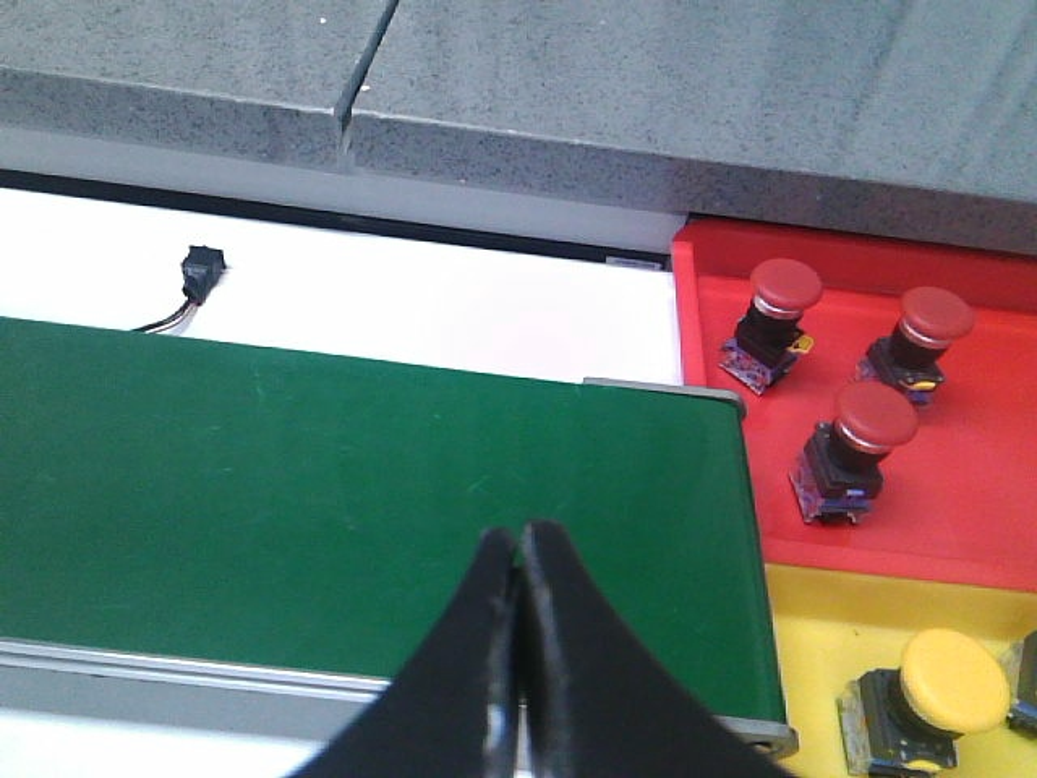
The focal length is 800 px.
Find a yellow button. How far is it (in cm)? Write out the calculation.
Location: (956, 684)
Endpoints: (901, 681), (1007, 681)
Size in the image = 1007 − 901 = 106 px
Physical size ≈ 3.8 cm
Distance = focal length × physical size ÷ size in the image = 800 × 3.8 ÷ 106 = 28.7 cm
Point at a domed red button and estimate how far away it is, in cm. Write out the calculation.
Location: (786, 284)
Endpoints: (752, 284), (820, 284)
Size in the image = 820 − 752 = 68 px
Physical size ≈ 3.6 cm
Distance = focal length × physical size ÷ size in the image = 800 × 3.6 ÷ 68 = 42.4 cm
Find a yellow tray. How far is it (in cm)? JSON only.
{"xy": [844, 624], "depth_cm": 38.1}
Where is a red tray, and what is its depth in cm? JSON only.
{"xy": [951, 519], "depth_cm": 42.6}
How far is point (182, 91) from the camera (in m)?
0.472
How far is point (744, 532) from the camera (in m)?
0.335
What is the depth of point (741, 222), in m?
0.514
